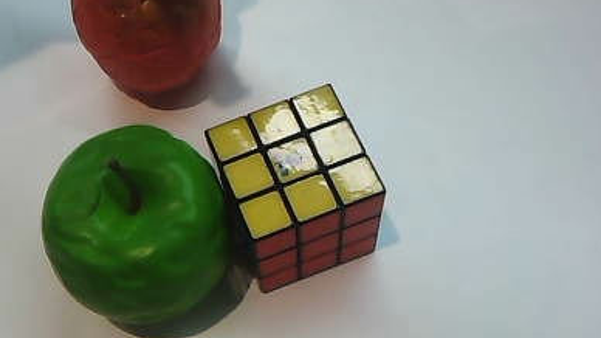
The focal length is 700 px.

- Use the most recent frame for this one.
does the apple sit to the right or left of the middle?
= left
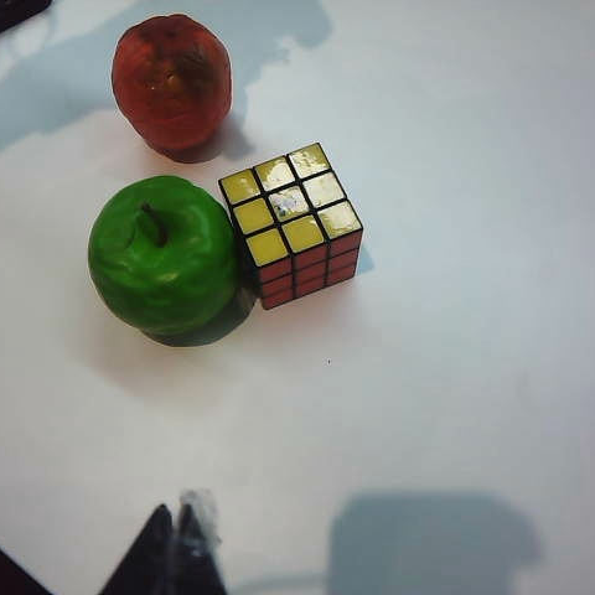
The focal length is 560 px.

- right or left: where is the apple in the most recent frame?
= left
